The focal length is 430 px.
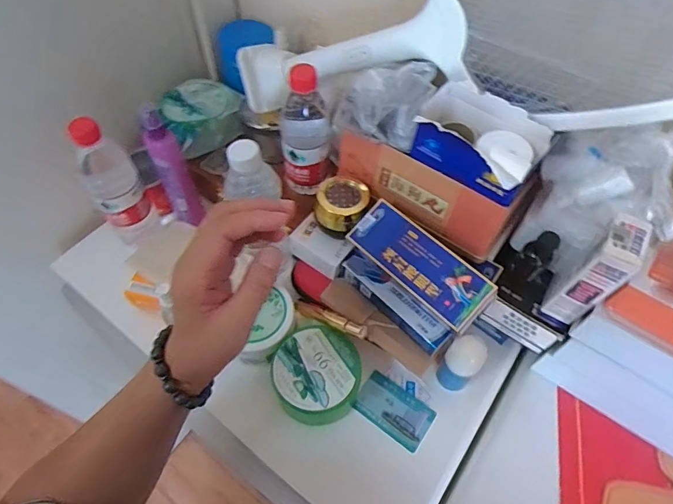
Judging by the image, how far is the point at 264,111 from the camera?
0.56m

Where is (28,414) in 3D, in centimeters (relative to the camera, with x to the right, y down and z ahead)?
(-107.8, 56.7, 148.0)

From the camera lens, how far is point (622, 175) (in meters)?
0.39

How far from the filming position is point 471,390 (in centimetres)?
51.3

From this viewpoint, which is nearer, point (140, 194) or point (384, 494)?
point (384, 494)

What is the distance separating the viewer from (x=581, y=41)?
1.185 feet

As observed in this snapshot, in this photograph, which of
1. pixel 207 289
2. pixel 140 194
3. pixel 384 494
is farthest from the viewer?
pixel 140 194

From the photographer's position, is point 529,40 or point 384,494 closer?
point 529,40

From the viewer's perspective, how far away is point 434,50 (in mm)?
425

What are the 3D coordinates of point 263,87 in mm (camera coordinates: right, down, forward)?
(-94, -212, 547)

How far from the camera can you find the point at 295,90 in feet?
1.58

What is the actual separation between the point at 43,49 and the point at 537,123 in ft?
1.37

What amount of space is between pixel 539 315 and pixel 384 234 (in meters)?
0.19

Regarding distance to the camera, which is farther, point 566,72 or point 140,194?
point 140,194

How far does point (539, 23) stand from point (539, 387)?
0.39m

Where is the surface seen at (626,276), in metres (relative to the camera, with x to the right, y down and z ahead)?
(0.244, 0.020, 0.371)

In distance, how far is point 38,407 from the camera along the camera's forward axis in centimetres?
147.6

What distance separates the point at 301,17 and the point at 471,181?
35.5 cm

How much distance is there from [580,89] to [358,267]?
0.28m

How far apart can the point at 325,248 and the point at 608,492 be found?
393 mm

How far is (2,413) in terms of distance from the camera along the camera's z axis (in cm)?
144.9

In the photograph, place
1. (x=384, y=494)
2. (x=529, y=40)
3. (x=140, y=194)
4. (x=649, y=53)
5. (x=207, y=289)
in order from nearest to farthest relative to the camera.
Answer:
(x=207, y=289) → (x=649, y=53) → (x=529, y=40) → (x=384, y=494) → (x=140, y=194)

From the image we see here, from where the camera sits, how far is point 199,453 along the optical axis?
53.64 inches
